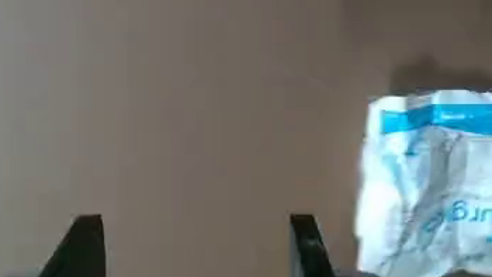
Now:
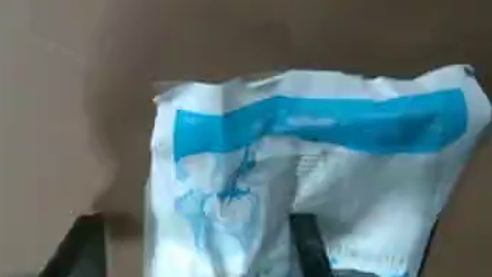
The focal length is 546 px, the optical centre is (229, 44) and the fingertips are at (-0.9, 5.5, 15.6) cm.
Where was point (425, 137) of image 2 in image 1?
out of view
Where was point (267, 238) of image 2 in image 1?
[430, 182]
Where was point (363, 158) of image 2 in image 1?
[481, 137]
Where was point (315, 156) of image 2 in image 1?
[455, 138]
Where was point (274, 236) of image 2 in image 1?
[434, 182]
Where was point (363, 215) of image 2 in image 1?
[483, 172]
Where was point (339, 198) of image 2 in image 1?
[469, 161]
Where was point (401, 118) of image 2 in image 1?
out of view
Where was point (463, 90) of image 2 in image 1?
out of view
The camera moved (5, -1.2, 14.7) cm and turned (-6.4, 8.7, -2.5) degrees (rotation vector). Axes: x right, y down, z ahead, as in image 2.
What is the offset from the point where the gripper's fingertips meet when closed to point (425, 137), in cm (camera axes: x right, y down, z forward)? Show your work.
In image 1: out of view, so can't triangulate
Estimated depth ~ 14.1 cm
Right of the camera = (x - centre x) * depth / focal length = (425 - 229) * 14.1 / 546 = 5.1 cm
Down from the camera = (y - centre y) * depth / focal length = (137 - 44) * 14.1 / 546 = 2.4 cm
From the fingertips = (right, down, depth) - fingertips = (5.1, 2.4, 14.1) - (-0.9, 5.5, 15.6) = (6.0, -3.1, -1.5) cm
Between the fingers? no
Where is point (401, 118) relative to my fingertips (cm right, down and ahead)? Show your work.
In image 1: out of view, so can't triangulate
Estimated depth ~ 13.8 cm
Right of the camera = (x - centre x) * depth / focal length = (401 - 229) * 13.8 / 546 = 4.3 cm
Down from the camera = (y - centre y) * depth / focal length = (118 - 44) * 13.8 / 546 = 1.9 cm
From the fingertips = (right, down, depth) - fingertips = (4.3, 1.9, 13.8) - (-0.9, 5.5, 15.6) = (5.2, -3.6, -1.8) cm
Between the fingers? no
